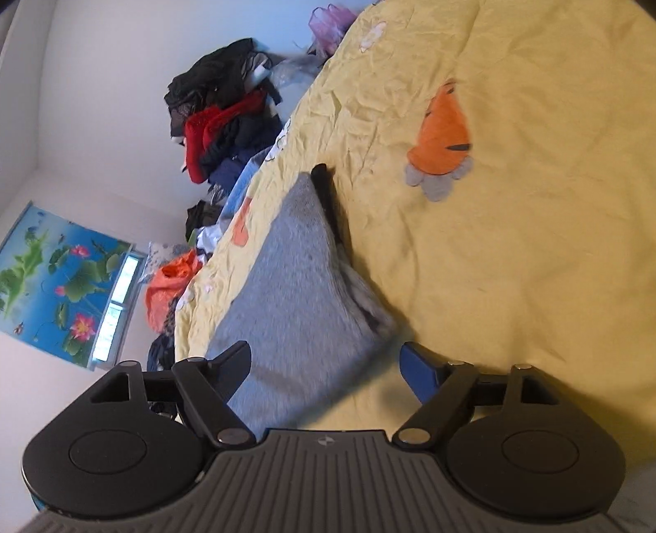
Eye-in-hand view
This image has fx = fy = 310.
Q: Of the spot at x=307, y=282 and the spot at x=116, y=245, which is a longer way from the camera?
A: The spot at x=116, y=245
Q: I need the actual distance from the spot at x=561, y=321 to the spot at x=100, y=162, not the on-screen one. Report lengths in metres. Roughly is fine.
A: Approx. 3.2m
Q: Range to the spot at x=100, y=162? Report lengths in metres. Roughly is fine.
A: Approx. 2.2m
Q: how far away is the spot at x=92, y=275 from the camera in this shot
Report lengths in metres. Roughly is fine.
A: Approx. 2.0m
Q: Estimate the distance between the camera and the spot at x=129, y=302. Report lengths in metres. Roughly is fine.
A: Approx. 2.1m
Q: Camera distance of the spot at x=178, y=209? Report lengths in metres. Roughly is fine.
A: Approx. 2.8m
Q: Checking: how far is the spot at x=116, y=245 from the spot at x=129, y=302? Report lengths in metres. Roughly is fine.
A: Approx. 0.6m
